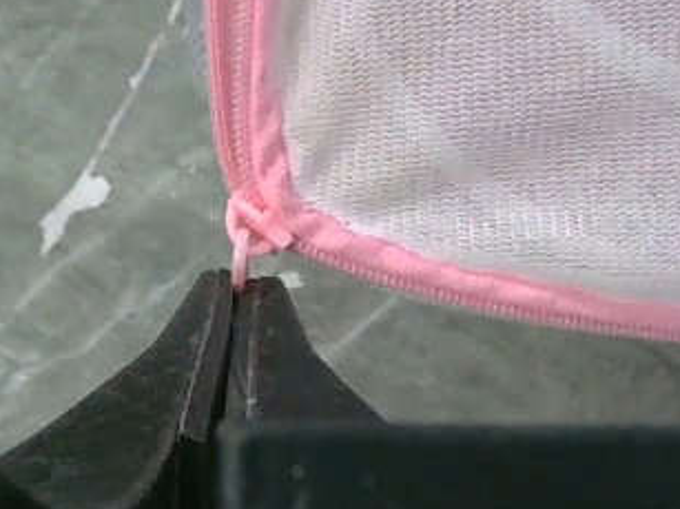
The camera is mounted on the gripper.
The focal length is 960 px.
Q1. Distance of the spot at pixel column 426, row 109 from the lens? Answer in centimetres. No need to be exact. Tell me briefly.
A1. 14 centimetres.

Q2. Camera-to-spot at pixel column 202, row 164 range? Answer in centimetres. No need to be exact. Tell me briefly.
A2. Depth: 32 centimetres.

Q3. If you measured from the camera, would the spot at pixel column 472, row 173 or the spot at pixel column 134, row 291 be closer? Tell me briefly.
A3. The spot at pixel column 472, row 173, it seems.

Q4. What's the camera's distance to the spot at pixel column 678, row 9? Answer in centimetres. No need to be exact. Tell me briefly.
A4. 13 centimetres or so.

